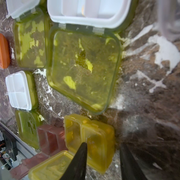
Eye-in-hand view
the spot at pixel x=71, y=75–the small yellow pillbox at x=92, y=135 distance (inches): 2.9
the small yellow pillbox at x=92, y=135 z-depth (inches): 3.6
depth to the spot at pixel x=150, y=96 (inches): 3.0
depth of the spot at pixel x=40, y=30 (inches): 6.3
camera distance the spot at pixel x=44, y=142 minus the spot at pixel x=156, y=66 (inches): 3.8
